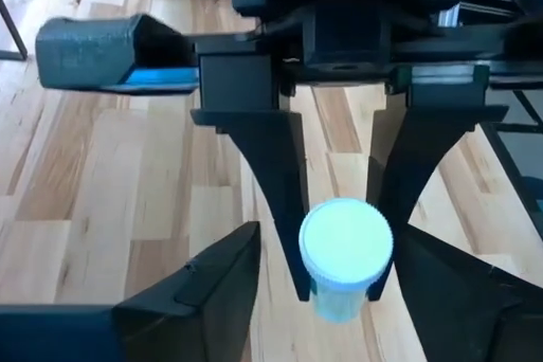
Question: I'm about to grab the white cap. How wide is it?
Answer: 2.5 centimeters.

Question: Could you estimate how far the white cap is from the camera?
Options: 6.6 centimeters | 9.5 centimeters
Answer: 9.5 centimeters

